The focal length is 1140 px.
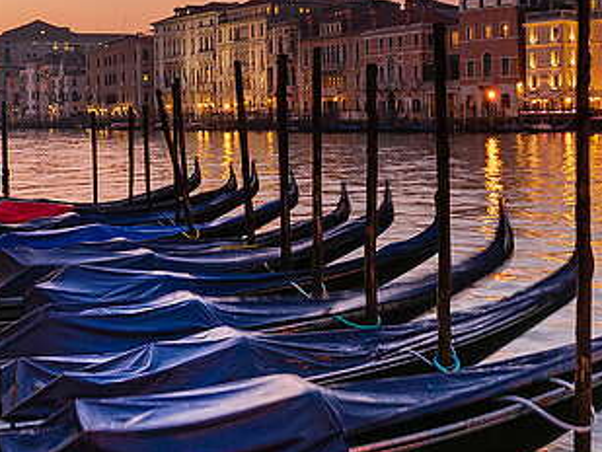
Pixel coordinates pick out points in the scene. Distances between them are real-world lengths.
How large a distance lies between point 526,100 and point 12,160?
88.0 feet

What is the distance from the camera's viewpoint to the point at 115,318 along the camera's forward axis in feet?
21.9

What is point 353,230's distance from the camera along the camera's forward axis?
1151cm

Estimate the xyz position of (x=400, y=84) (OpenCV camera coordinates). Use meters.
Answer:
(5.52, -7.90, 63.26)

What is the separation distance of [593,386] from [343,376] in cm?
123

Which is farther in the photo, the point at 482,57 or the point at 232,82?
the point at 232,82

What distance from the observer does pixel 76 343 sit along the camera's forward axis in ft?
20.7

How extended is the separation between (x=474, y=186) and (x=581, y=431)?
815 inches

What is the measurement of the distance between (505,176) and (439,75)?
20.9 meters

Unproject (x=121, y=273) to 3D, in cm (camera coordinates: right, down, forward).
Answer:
(-133, 35, 842)

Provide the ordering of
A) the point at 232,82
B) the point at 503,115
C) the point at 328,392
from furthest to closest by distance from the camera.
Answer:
the point at 232,82
the point at 503,115
the point at 328,392

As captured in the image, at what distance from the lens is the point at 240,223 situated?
513 inches

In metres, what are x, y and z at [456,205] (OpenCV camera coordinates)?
(2.85, -0.38, 20.90)

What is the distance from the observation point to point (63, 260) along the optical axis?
29.7ft

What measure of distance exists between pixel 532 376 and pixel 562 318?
188 inches

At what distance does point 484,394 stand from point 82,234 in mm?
6548

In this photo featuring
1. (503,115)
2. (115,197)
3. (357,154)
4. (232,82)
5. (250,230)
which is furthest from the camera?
(232,82)

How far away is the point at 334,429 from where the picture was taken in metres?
4.43

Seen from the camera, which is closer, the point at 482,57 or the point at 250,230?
the point at 250,230

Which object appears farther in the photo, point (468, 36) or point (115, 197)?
point (468, 36)

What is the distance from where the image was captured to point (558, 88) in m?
56.3

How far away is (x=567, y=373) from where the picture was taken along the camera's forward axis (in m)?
5.44

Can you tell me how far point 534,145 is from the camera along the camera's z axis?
4495cm
